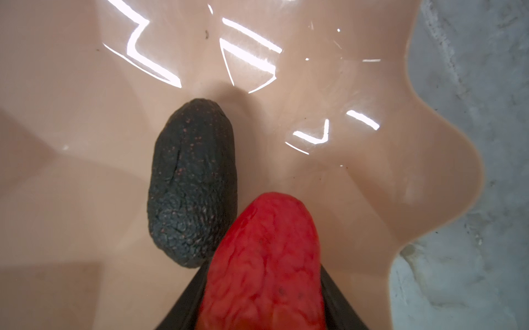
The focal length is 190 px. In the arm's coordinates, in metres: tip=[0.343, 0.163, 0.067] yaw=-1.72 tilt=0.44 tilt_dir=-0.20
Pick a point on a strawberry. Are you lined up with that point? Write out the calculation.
Strawberry: pixel (263, 286)
Where the gripper would land: (257, 233)
Offset right in the picture ≈ 0.001 m
Offset up in the picture ≈ 0.012 m (measured parallel to the ground, though from here the point appears below the landing spot)
Picture right, in the arm's axes = (cos(yaw), sin(yaw)) = (cos(-1.72), sin(-1.72)) = (-0.149, -0.989)
Picture up, in the arm's axes = (-sin(yaw), cos(yaw)) = (0.989, -0.149)
Move = offset right * picture right + offset up * picture up = 0.001 * (-0.149, -0.989) + 0.012 * (0.989, -0.149) = (0.012, -0.003) m
Target = tip + move = (0.343, 0.163) + (0.012, -0.003) = (0.355, 0.160) m
Distance to move = sqrt(0.012^2 + (-0.003)^2) = 0.012 m
Lined up (within 0.02 m)? 0.012 < 0.02, so yes
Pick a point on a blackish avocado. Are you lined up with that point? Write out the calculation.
Blackish avocado: pixel (191, 203)
Where the gripper would land: (257, 233)
Offset right in the picture ≈ -0.032 m
Offset up in the picture ≈ 0.032 m
Picture right, in the arm's axes = (cos(yaw), sin(yaw)) = (cos(-1.72), sin(-1.72)) = (-0.149, -0.989)
Picture up, in the arm's axes = (-sin(yaw), cos(yaw)) = (0.989, -0.149)
Move = offset right * picture right + offset up * picture up = -0.032 * (-0.149, -0.989) + 0.032 * (0.989, -0.149) = (0.036, 0.027) m
Target = tip + move = (0.343, 0.163) + (0.036, 0.027) = (0.379, 0.190) m
Distance to move = sqrt(0.036^2 + 0.027^2) = 0.045 m
Lined up (within 0.02 m)? 0.045 >= 0.02, so no
